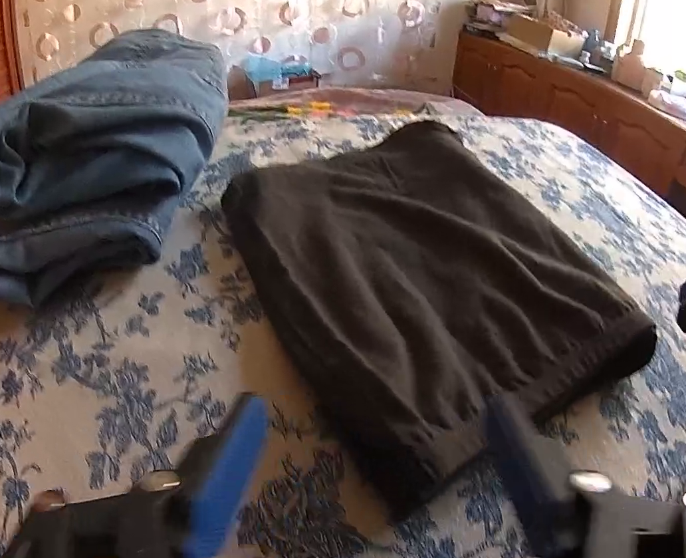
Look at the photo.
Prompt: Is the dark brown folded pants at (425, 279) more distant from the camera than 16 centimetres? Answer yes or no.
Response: Yes

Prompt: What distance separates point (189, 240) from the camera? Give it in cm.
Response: 27.6 centimetres

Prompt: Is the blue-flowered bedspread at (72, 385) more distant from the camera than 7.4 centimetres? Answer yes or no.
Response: Yes

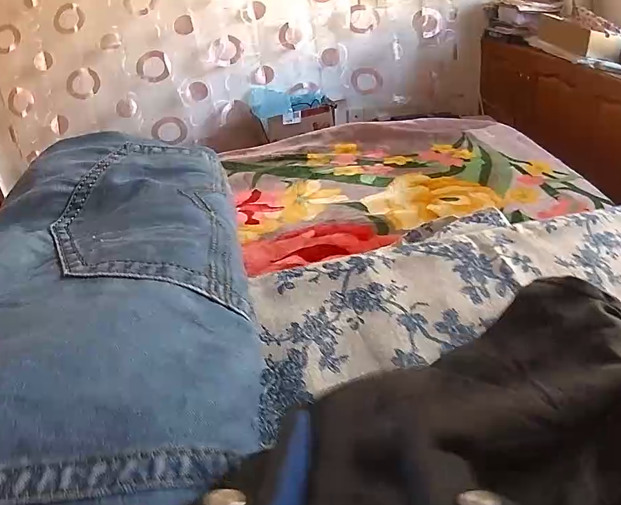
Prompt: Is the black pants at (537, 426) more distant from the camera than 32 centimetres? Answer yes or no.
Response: No

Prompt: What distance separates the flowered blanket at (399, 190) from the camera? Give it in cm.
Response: 101.5 centimetres

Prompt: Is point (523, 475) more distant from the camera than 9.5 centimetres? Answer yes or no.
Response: Yes

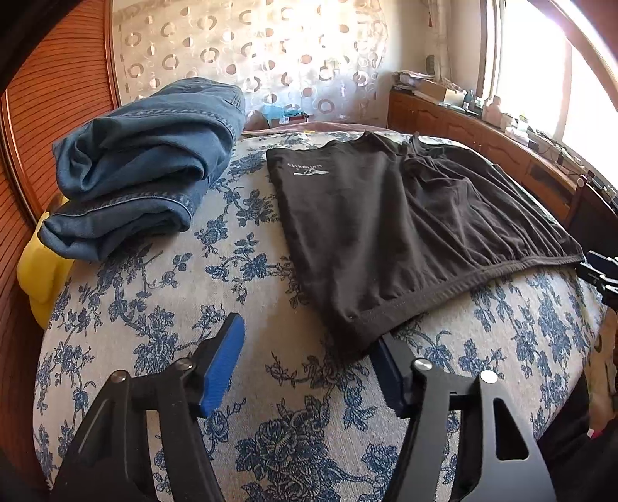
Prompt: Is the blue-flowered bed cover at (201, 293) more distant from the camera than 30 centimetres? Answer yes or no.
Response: No

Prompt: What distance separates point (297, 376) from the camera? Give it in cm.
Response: 11.3 centimetres

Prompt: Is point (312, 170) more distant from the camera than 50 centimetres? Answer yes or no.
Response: No

